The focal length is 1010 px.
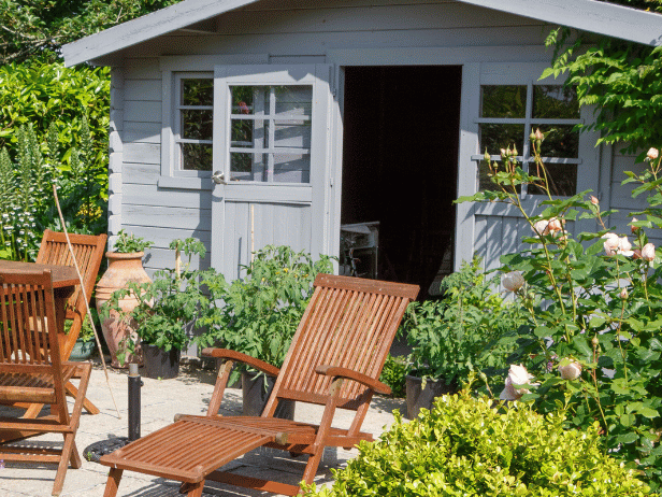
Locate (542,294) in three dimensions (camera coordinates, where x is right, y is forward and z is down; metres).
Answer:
(0.77, 3.73, 0.17)

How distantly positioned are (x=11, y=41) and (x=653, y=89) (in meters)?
14.2

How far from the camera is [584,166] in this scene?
21.1 feet

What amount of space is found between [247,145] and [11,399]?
3.17 metres

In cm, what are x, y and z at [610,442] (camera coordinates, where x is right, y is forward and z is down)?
(87, 318, 61)

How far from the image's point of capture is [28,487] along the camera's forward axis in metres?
4.74

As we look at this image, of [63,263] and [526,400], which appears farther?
[63,263]

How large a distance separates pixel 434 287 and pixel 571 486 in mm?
7101

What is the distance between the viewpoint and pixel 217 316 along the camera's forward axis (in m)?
6.76

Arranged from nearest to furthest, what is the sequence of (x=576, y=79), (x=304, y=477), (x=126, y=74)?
1. (x=304, y=477)
2. (x=576, y=79)
3. (x=126, y=74)

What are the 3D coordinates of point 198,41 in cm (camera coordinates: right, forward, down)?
(-102, 772, -159)

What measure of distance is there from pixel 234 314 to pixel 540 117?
2.37m

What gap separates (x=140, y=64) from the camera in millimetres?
8002

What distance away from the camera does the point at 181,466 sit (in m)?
3.94

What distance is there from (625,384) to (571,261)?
0.53 m

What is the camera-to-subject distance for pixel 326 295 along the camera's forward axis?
5.29 m

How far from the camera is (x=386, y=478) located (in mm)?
2665

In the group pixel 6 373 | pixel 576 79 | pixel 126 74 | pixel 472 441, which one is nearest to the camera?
pixel 472 441

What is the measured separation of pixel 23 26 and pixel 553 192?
507 inches

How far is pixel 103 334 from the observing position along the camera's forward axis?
743 cm

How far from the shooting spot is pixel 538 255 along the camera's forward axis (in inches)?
143

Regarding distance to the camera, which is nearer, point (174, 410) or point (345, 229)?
point (174, 410)

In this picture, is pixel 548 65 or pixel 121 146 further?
pixel 121 146
